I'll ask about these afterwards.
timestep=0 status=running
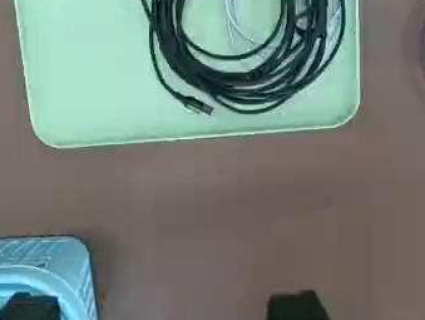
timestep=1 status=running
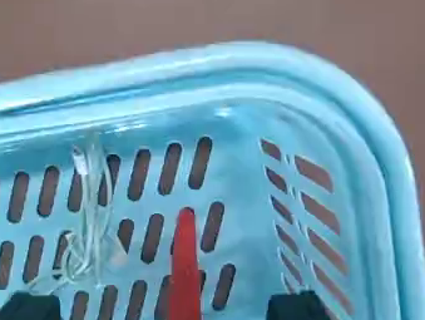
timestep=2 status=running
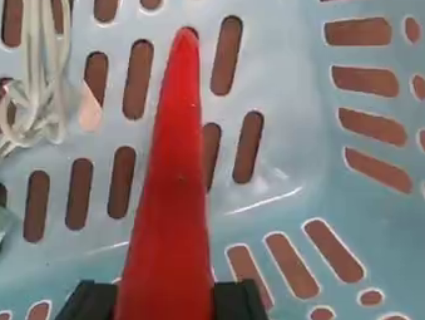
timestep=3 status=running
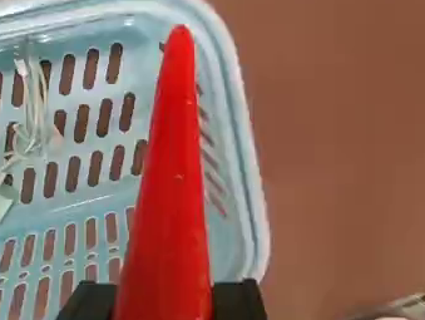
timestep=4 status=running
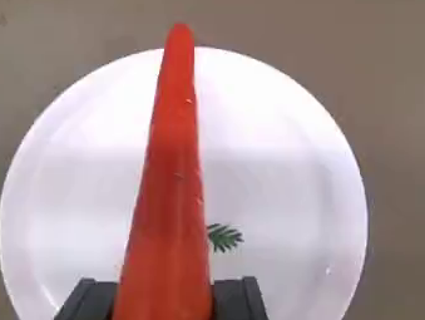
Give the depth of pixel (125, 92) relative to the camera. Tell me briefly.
Depth: 0.240 m.

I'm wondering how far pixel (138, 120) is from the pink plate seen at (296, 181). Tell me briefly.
About 0.090 m apart.

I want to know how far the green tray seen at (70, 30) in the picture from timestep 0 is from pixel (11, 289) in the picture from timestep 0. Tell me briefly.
0.287 m or so.

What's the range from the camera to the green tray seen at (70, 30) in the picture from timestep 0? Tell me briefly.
The depth is 0.539 m.

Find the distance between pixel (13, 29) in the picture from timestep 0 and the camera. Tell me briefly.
Somewhere near 0.537 m.

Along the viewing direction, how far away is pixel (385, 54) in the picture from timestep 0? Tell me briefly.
The camera is 0.557 m from pixel (385, 54) in the picture from timestep 0.

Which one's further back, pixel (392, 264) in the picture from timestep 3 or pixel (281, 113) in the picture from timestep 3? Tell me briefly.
That's pixel (392, 264) in the picture from timestep 3.

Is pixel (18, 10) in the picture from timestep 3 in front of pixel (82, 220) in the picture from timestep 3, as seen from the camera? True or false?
true

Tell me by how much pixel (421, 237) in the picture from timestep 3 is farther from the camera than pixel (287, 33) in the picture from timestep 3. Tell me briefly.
Looks like 0.115 m.

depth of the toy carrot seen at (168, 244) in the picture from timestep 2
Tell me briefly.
It's about 0.131 m away.

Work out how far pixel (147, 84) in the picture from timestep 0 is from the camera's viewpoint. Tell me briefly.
Pixel (147, 84) in the picture from timestep 0 sits about 0.554 m away.

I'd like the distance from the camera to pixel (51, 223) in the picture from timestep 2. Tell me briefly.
Somewhere near 0.242 m.

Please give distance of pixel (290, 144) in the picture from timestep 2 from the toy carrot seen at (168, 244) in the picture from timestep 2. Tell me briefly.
Around 0.132 m, point to point.

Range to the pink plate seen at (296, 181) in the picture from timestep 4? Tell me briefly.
About 0.262 m.

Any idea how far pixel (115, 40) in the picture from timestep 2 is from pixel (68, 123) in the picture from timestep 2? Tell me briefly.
Roughly 0.046 m.

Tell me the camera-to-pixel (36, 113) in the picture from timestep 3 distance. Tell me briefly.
Close to 0.439 m.

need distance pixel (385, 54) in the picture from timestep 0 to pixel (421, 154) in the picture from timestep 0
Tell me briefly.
approx 0.128 m

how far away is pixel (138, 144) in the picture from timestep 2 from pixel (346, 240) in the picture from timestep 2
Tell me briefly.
Looks like 0.107 m.

